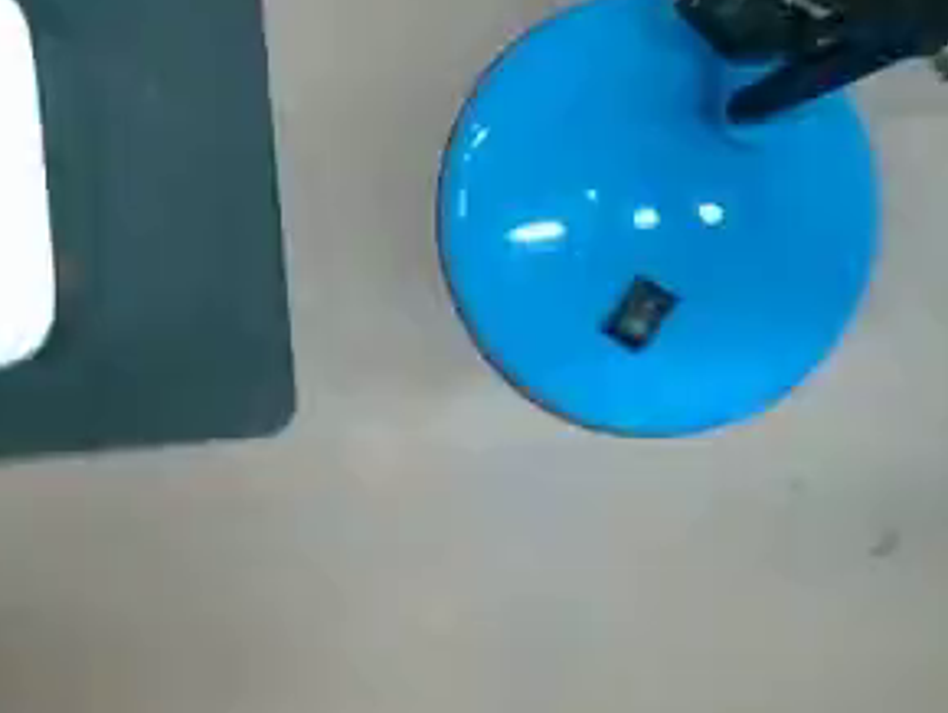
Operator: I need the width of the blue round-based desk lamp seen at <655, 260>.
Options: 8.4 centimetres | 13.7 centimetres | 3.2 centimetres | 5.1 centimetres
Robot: 13.7 centimetres
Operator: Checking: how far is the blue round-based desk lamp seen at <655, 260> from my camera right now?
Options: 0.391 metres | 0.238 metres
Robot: 0.391 metres
